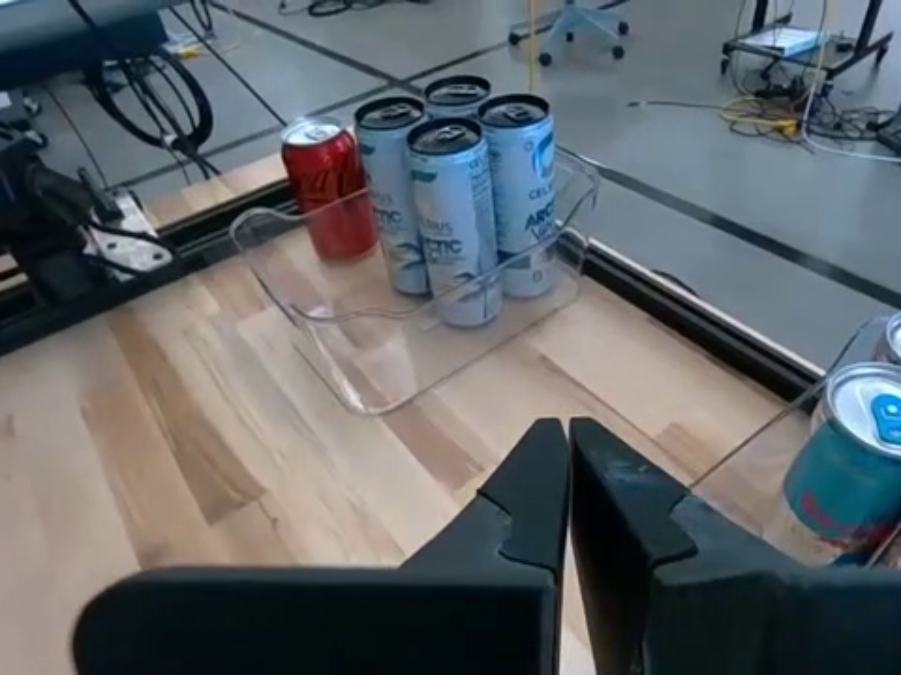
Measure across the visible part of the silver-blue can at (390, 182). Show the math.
Real size ~ 16.0 cm
Opposite edges: (388, 98), (394, 287)
Size in pixels = sqrt((394 - 388)**2 + (287 - 98)**2) = 189 px
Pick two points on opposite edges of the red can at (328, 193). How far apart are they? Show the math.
Real size ~ 13.1 cm
Opposite edges: (311, 116), (344, 259)
Size in pixels = sqrt((344 - 311)**2 + (259 - 116)**2) = 147 px
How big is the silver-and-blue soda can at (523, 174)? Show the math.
Real size ~ 16.1 cm
Opposite edges: (512, 94), (541, 293)
Size in pixels = sqrt((541 - 512)**2 + (293 - 94)**2) = 201 px
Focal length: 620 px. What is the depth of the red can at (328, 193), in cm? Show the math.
Depth = focal length * real size / size in pixels = 620 * 13.1 / 147 = 55.3 cm
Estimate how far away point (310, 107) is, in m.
3.046
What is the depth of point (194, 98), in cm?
128.2
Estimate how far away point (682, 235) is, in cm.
203.2
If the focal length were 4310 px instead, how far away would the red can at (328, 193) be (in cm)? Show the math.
Depth = focal length * real size / size in pixels = 4310 * 13.1 / 147 = 384.1 cm
